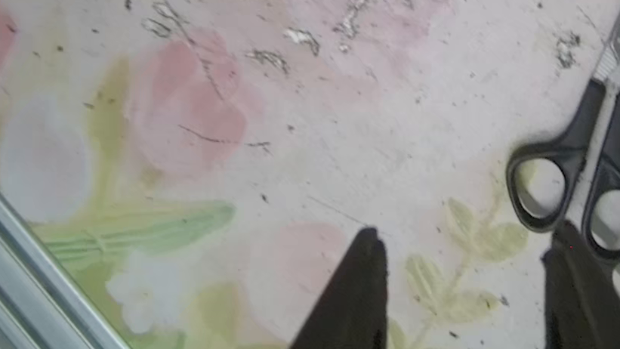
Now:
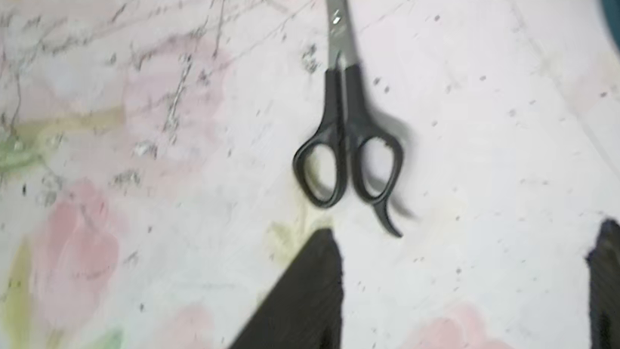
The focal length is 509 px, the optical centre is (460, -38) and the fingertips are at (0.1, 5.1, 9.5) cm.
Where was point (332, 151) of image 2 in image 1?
[563, 173]
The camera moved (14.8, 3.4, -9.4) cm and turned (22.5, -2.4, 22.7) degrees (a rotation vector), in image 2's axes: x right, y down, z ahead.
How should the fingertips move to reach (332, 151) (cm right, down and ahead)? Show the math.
Same point in image 1: (563, 173)
Lens distortion: small
Without the rotation = (563, 173) rotated by (-22.5, 2.4, -22.7) degrees = (759, 382)
Disparity in x = 759 - 332 = 427 px
Pixels from centre = 759 - 460 = 299 px
Depth = (focal length × move right - pixels from centre × move ahead) / disparity = (509 × 14.8 - 299 × (-9.4)) / 427 = (7533.2 - (-2810.6)) / 427 = 10343.8 / 427 = 24.2 cm
Right of the camera ≈ -6.1 cm
Down from the camera ≈ 8.3 cm
Offset = (right, down, depth) - fingertips = (-6.1, 8.3, 24.2) - (0.1, 5.1, 9.5) = (-6.2, 3.2, 14.7) cm
Would the fingertips close on that exact spot? no
